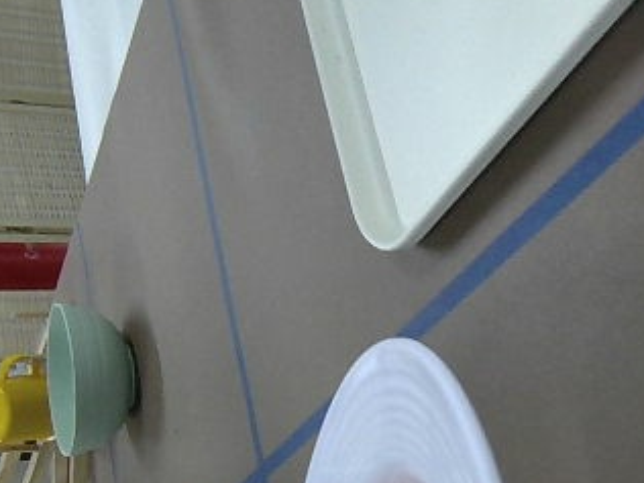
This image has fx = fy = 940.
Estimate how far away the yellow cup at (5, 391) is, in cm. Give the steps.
Actual size ~ 8.3 cm
Edge pixels: (2, 361), (12, 442)
Size in pixels = sqrt((12 - 2)**2 + (442 - 361)**2) = 82 px
Distance = focal length * actual size / size in pixels = 940 * 8.3 / 82 = 95.1 cm
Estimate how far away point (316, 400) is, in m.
0.495
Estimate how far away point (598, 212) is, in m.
0.296
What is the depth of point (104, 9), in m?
1.285
